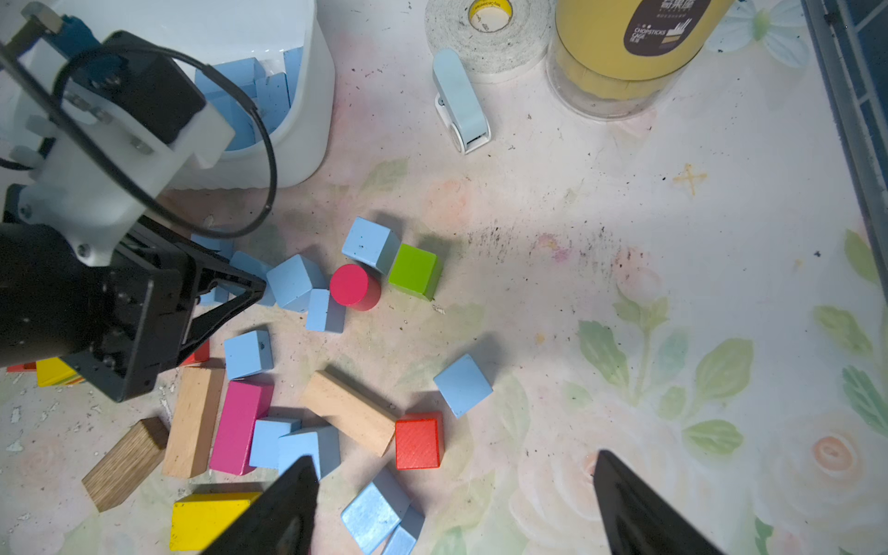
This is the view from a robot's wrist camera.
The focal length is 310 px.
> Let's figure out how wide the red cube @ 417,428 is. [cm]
Close to 3.2 cm.
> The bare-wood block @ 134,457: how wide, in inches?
Approximately 1.3 in.
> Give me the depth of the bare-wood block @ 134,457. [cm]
Estimated at 24.1 cm.
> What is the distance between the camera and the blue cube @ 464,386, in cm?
That's 21.3 cm.
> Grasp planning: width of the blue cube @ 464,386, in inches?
Roughly 1.2 in.
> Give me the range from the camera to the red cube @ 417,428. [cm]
Its depth is about 21.1 cm.
